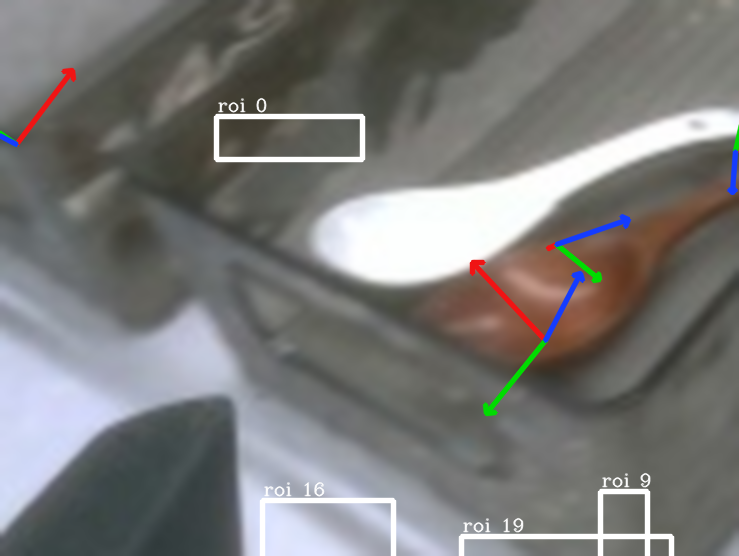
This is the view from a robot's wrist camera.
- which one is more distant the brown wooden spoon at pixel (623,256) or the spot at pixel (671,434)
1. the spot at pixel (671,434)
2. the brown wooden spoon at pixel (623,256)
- 2
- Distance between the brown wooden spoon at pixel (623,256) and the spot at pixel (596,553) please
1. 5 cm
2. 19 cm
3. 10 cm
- 3
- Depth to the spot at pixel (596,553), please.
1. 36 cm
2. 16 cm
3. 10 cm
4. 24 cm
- 4
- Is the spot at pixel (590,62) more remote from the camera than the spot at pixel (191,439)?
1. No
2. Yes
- 2
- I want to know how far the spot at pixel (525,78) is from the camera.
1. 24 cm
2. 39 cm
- 2
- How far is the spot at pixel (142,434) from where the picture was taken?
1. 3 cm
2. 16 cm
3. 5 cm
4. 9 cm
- 4
